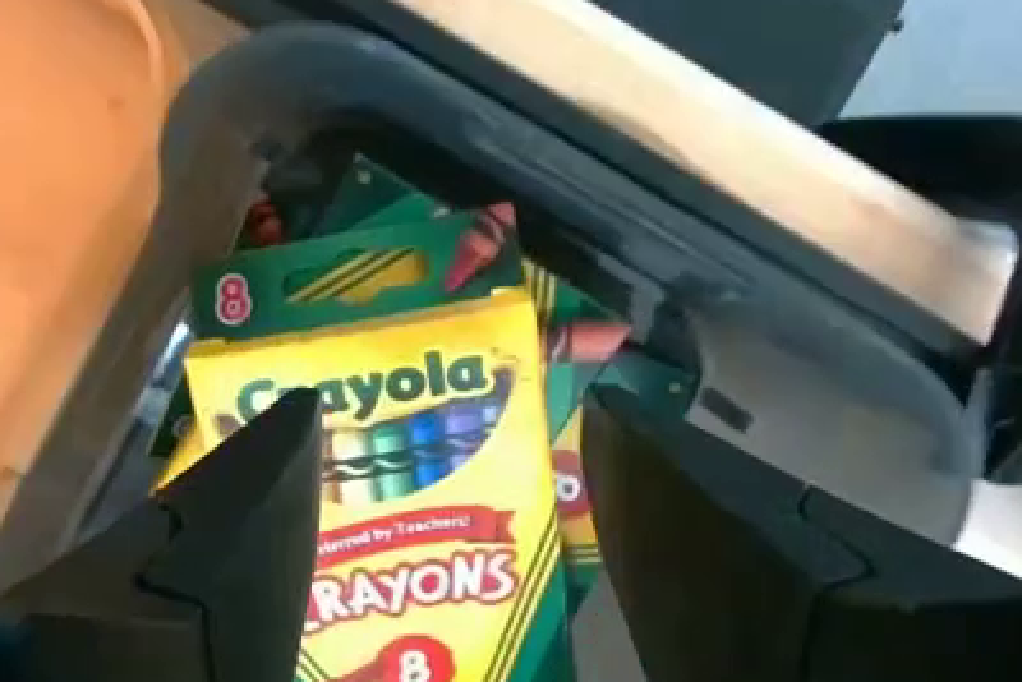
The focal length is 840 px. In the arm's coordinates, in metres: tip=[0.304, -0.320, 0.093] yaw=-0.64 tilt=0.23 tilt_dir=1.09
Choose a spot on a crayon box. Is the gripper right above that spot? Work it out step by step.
Crayon box: pixel (379, 312)
Going straight down, the gripper lands at: (457, 354)
Offset right in the picture ~ -0.015 m
Offset up in the picture ~ 0.008 m
Picture right, in the arm's axes = (cos(yaw), sin(yaw)) = (cos(-0.64), sin(-0.64)) = (0.802, -0.597)
Picture up, in the arm's axes = (-sin(yaw), cos(yaw)) = (0.597, 0.802)
Move = offset right * picture right + offset up * picture up = -0.015 * (0.802, -0.597) + 0.008 * (0.597, 0.802) = (-0.007, 0.015) m
Goal = tip + move = (0.304, -0.320) + (-0.007, 0.015) = (0.297, -0.305) m
Length of the move = sqrt((-0.007)**2 + 0.015**2) = 0.017 m
Lined up (within 0.02 m)? 0.017 < 0.02, so yes
